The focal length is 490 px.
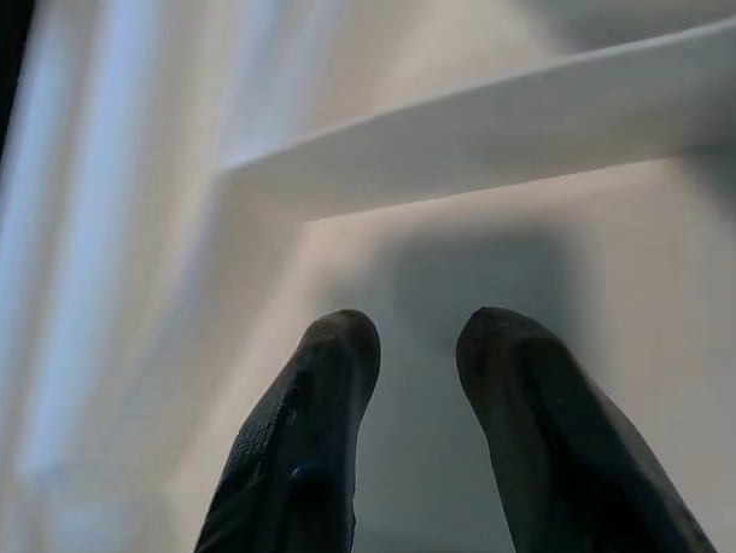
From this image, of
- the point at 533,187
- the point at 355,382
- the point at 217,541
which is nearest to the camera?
the point at 217,541

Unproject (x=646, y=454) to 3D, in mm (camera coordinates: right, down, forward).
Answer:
(35, 22, 61)

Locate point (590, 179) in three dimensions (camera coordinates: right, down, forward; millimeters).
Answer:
(46, -20, 101)

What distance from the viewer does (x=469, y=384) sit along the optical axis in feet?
0.32

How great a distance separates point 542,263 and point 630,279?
0.059 ft

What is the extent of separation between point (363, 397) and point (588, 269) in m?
0.05

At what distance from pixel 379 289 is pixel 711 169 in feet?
0.24

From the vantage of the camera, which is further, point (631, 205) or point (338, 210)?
point (338, 210)

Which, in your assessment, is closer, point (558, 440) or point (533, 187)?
point (558, 440)

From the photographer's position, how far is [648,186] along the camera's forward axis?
0.09 meters

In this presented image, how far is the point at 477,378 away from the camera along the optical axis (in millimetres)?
92

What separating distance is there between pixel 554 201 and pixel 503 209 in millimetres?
11

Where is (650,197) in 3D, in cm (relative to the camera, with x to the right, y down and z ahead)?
(5.5, -1.5, 9.4)

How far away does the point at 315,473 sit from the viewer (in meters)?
0.06

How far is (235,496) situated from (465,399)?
0.06 meters

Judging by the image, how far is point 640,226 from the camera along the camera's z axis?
95mm

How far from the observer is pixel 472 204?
115 mm

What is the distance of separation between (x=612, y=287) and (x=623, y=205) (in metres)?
0.02

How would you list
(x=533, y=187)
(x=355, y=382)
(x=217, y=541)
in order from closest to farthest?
(x=217, y=541), (x=355, y=382), (x=533, y=187)

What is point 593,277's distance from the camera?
0.312 ft

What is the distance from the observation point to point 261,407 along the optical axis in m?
0.07

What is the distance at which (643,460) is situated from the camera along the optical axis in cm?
5.9
